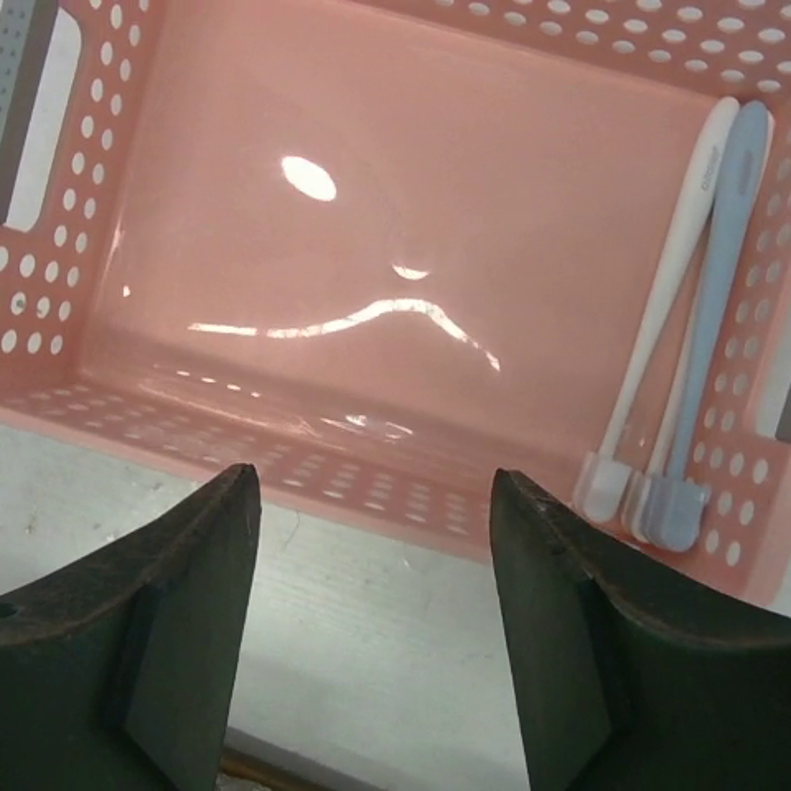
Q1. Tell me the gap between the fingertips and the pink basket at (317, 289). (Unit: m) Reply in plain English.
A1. Distance from the fingertips to the pink basket at (317, 289): 0.179 m.

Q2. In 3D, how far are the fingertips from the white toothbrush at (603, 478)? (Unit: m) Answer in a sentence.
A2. The distance from the fingertips to the white toothbrush at (603, 478) is 0.168 m.

